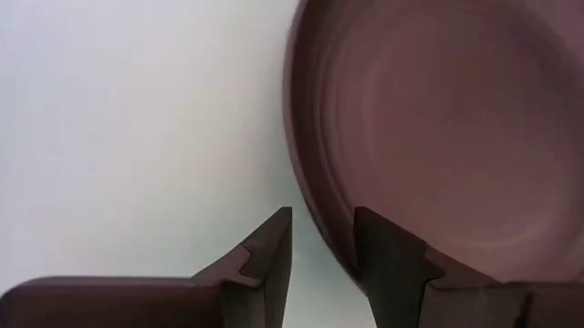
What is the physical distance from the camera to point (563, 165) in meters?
0.150

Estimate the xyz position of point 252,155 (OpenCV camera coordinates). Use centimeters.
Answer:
(-1.8, -0.5, 12.6)

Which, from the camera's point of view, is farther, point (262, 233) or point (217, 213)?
point (217, 213)

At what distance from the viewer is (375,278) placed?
0.084m

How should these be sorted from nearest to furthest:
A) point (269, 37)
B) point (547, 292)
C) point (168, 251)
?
point (547, 292), point (168, 251), point (269, 37)

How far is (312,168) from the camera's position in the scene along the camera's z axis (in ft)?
0.407

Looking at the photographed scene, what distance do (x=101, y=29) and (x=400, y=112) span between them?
0.437 feet

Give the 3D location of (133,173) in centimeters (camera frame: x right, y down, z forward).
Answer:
(-6.3, 0.2, 11.5)

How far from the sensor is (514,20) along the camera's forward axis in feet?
0.481

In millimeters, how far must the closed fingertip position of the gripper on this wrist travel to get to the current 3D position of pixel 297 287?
35

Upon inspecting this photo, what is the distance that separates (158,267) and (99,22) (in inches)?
4.03

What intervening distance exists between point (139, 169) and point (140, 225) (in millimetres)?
22

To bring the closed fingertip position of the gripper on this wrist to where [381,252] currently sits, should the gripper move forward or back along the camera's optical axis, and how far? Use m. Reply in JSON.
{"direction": "back", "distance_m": 0.030}

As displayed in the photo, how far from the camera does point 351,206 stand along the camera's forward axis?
0.419 ft

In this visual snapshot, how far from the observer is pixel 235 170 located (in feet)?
0.406

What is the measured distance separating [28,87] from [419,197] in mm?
166

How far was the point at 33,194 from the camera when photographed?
0.352ft

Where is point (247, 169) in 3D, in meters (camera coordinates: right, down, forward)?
(-0.020, 0.001, 0.125)

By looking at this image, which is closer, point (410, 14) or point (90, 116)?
point (90, 116)

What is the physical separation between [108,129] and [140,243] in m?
0.047

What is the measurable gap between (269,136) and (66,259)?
8.9 centimetres

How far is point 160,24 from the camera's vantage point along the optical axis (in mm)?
125

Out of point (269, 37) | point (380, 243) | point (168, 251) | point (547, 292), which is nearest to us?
point (547, 292)

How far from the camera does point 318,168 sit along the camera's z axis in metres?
0.125

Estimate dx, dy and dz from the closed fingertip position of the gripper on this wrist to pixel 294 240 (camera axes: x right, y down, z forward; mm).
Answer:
(-10, 12, 15)

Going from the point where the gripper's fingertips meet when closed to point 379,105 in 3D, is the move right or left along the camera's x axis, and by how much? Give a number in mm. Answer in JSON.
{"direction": "right", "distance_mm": 29}
